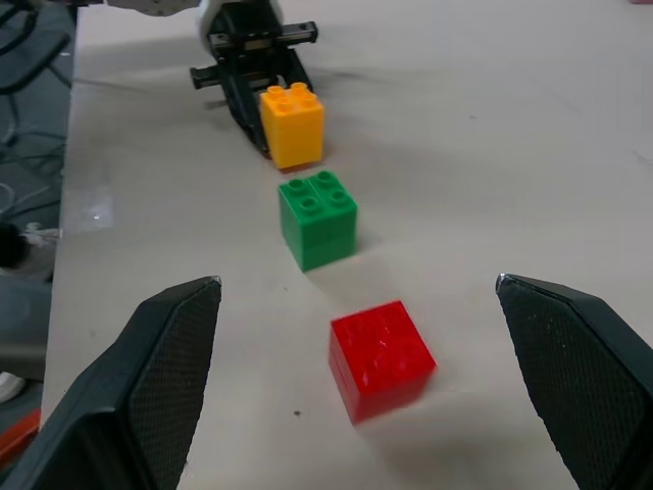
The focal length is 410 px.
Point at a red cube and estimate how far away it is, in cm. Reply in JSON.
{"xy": [380, 357], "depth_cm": 14.2}
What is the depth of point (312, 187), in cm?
19.6
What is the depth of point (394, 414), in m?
0.163
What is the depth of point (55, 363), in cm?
17.5
